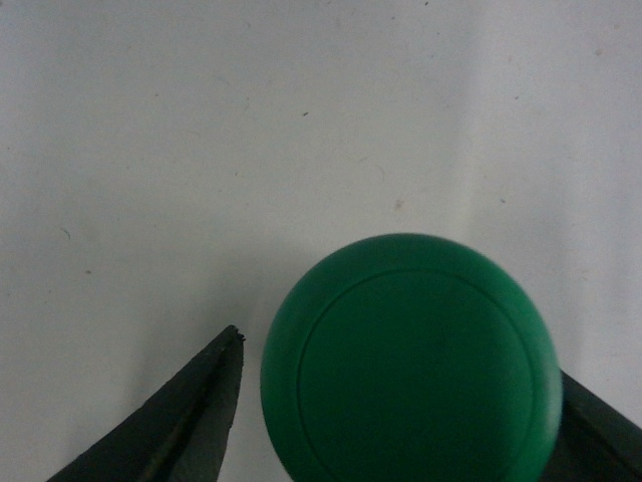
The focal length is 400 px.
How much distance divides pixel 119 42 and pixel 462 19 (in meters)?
0.118

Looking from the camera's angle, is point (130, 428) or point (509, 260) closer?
point (130, 428)

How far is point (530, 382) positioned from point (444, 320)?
0.017 meters

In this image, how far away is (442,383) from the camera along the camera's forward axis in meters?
0.063

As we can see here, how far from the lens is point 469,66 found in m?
0.135

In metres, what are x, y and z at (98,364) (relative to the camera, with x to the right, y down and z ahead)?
(-0.070, 0.035, 0.121)

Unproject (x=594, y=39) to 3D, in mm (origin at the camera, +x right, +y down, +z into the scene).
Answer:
(91, -72, 137)

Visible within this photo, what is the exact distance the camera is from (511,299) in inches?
2.59

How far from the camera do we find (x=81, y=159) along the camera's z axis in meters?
0.129

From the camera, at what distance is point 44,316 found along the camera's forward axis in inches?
4.83

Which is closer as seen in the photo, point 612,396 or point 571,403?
point 571,403

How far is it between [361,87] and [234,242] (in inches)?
2.60

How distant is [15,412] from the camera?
0.119 meters

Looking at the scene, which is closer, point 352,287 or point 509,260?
point 352,287

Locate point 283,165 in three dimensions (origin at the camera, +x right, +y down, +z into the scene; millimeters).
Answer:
(-14, -27, 129)

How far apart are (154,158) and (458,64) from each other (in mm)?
106

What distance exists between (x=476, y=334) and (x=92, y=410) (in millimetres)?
115

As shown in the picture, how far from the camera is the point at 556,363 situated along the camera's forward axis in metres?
0.068

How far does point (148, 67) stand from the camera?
13.4cm

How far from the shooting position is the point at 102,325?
4.81 inches

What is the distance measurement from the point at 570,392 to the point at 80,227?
0.454 feet
